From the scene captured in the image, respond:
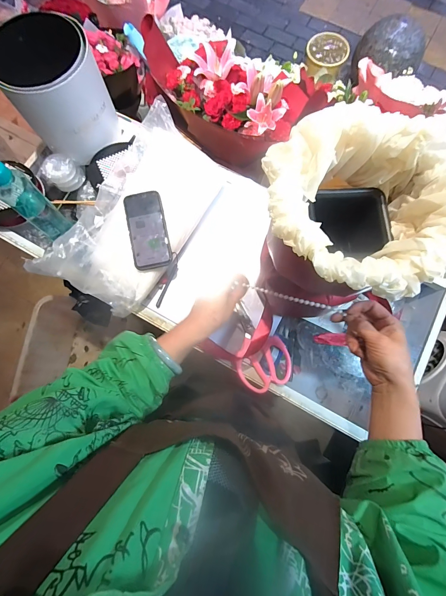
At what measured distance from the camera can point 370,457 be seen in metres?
0.341

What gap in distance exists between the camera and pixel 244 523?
21.3 centimetres

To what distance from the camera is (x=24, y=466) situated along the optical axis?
191 millimetres

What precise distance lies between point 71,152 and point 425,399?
44.01 inches

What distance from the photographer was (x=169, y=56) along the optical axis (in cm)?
84.2

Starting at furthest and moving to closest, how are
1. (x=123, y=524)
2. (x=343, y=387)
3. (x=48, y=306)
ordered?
(x=48, y=306) > (x=343, y=387) > (x=123, y=524)

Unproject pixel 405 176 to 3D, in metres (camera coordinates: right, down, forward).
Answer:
(0.234, -0.155, 0.356)

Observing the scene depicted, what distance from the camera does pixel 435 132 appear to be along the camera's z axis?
307mm

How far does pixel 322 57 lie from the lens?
217.7 cm

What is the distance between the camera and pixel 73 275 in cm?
54.1

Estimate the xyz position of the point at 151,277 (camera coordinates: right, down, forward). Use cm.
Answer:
(-14.6, -4.2, 57.1)

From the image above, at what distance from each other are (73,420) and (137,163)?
55.2 cm

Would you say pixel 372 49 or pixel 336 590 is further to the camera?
pixel 372 49

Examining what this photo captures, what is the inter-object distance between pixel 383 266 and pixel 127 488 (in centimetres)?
29.8

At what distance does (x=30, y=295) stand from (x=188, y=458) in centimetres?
151.6

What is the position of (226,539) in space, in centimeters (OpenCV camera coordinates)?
(0.2, 17.5, 20.2)

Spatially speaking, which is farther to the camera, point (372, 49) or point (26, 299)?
point (372, 49)

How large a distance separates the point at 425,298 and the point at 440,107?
3.180 ft

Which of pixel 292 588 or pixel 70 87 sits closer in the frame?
pixel 292 588

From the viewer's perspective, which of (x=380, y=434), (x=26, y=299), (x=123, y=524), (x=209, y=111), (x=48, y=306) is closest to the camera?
(x=123, y=524)

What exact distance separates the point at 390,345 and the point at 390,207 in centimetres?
19.0

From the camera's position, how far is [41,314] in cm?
107.8

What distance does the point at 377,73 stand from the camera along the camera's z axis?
1.172m
